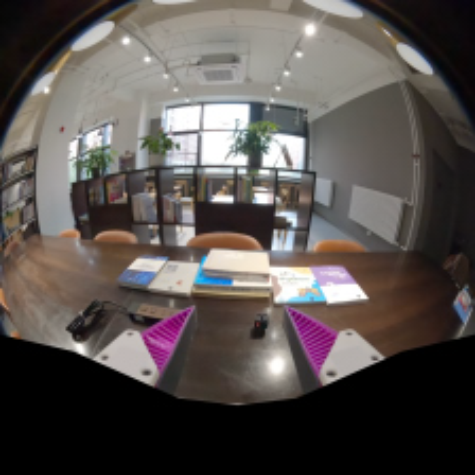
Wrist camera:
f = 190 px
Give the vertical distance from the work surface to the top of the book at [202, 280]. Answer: Its top is 5 cm up.
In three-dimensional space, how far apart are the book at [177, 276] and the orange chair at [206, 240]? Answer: I'd say 39 cm.
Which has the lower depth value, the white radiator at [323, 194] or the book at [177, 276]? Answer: Looks like the book.
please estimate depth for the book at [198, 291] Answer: I'd estimate 62 cm.
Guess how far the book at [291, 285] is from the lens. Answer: 68 cm from the camera.
